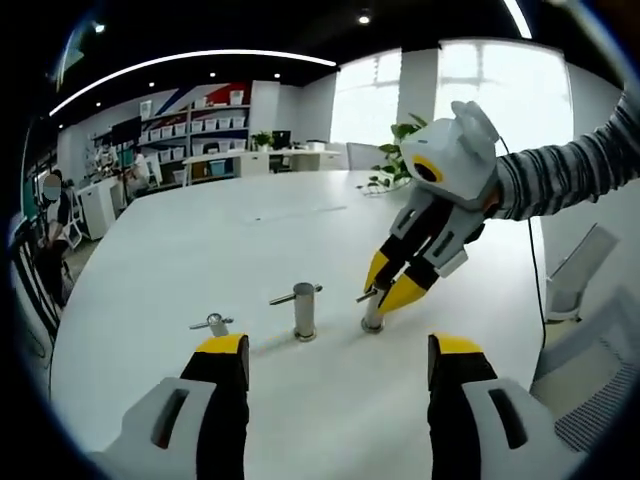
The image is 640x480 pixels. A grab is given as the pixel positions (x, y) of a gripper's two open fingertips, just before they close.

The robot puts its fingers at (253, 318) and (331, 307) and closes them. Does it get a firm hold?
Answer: Yes

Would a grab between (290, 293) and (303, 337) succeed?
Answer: Yes

